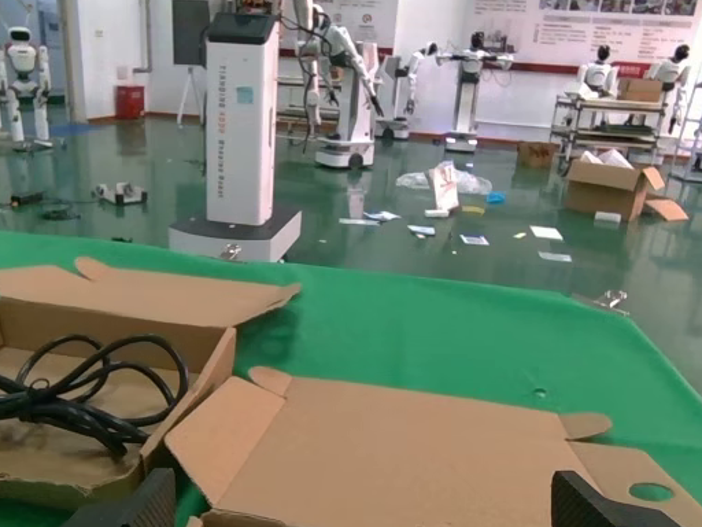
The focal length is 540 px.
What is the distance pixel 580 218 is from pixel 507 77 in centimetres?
281.1

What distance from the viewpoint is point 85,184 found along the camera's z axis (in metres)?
4.452

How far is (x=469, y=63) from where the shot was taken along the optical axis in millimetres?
6459

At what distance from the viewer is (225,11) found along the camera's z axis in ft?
7.955

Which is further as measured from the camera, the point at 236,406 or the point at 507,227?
the point at 507,227

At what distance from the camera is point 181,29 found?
260.76 inches

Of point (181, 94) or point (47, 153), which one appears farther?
point (181, 94)

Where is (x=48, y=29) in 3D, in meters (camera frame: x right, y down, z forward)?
(-3.546, -2.746, 6.048)

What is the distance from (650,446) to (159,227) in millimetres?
3493

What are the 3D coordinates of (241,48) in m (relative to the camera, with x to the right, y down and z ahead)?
(-0.486, -0.955, 2.356)

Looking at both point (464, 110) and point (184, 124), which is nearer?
point (464, 110)

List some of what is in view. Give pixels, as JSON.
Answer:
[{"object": "cord", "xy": [32, 394]}]

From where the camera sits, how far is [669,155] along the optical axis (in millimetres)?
6387

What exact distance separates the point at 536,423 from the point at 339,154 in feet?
16.695

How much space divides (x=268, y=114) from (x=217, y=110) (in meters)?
0.237

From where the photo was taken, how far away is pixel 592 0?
20.651 feet

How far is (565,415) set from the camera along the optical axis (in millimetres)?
490

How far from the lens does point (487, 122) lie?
22.244ft
